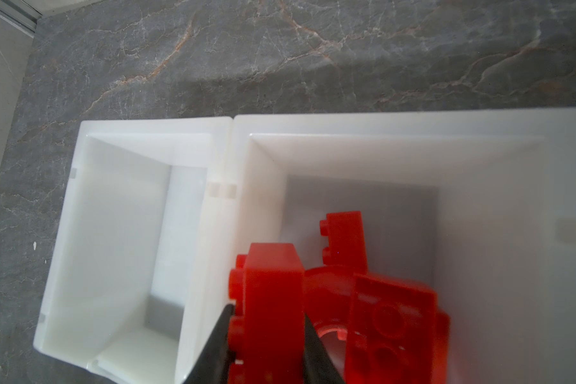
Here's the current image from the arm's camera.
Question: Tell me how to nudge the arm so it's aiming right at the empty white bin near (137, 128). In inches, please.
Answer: left: 2.9, then up: 2.4

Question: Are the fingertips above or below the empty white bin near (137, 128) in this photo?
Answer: below

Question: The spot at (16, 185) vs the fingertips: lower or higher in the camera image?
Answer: higher

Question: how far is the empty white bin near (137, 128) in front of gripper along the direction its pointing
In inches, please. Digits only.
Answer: 2.8

